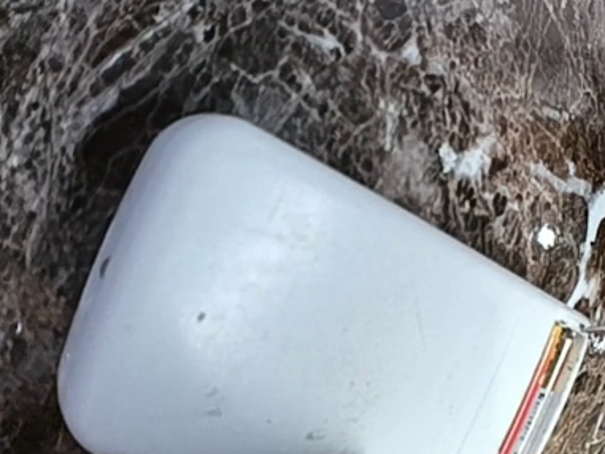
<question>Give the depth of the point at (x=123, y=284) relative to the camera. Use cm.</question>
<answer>roughly 6.8 cm</answer>
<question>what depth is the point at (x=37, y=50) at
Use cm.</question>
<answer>roughly 7.1 cm</answer>
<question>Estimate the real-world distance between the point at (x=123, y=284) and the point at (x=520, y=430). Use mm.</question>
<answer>roughly 108 mm</answer>
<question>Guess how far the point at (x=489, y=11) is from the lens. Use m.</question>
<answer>roughly 0.118 m</answer>
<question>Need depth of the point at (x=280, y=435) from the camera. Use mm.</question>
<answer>roughly 83 mm</answer>
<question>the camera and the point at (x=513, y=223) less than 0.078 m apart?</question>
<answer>no</answer>
